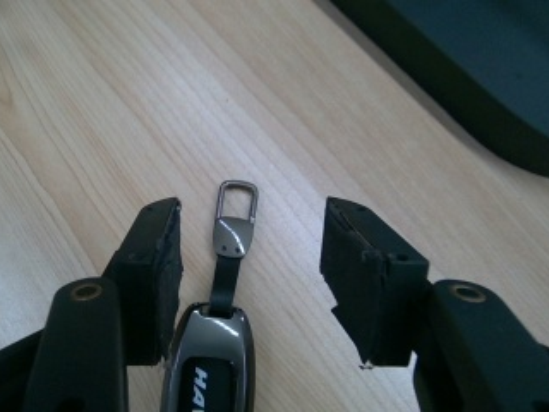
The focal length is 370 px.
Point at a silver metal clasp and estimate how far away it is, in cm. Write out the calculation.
Location: (232, 227)
Edges: (230, 257), (239, 180)
Size in pixels = √((239 - 230)² + (257 - 180)²) = 78 px
Physical size ≈ 4.3 cm
Distance = focal length · physical size / size in pixels = 370 · 4.3 / 78 = 20.4 cm
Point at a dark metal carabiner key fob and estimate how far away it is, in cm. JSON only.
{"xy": [210, 373], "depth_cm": 16.6}
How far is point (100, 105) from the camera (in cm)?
22.2
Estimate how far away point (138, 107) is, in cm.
22.1
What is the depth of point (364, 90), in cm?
22.2
